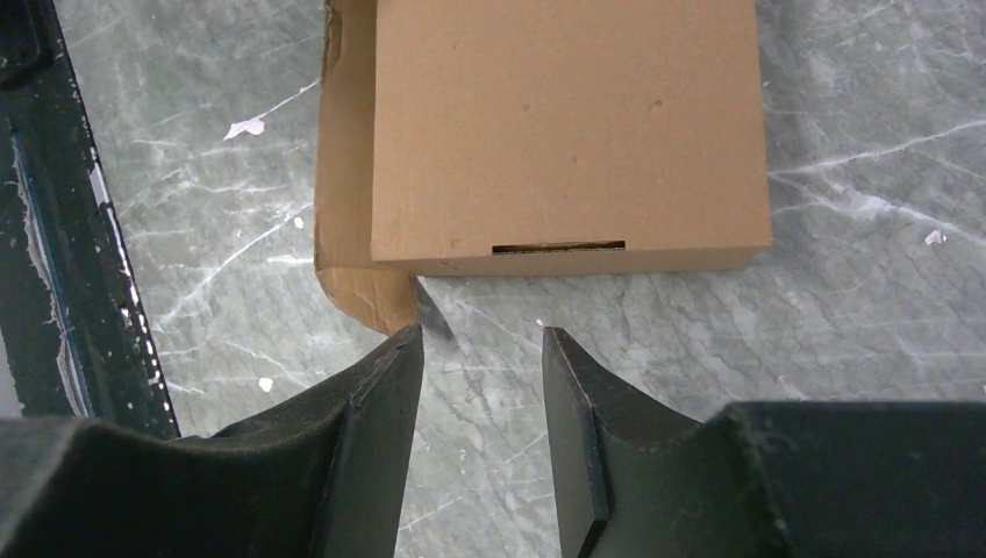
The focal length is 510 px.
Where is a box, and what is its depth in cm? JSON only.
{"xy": [542, 148], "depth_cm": 23.3}
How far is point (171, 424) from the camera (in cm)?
33.6
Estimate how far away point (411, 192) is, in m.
0.244
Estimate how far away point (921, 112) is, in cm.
25.8
